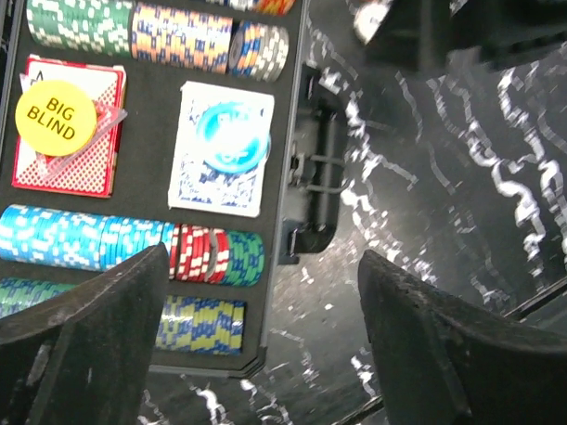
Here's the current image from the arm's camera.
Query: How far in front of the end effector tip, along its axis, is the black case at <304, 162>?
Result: Roughly 0.156 metres.
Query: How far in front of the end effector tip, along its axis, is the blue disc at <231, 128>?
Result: Roughly 0.135 metres.
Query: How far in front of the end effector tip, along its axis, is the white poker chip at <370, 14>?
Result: Roughly 0.287 metres.
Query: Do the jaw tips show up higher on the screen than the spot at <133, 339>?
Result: Yes.
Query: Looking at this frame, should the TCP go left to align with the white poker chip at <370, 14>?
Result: No.
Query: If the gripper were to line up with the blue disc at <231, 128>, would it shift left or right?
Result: For the blue disc at <231, 128>, it's left.
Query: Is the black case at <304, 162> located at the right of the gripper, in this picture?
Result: Yes.
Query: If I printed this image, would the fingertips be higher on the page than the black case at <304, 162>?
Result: No.
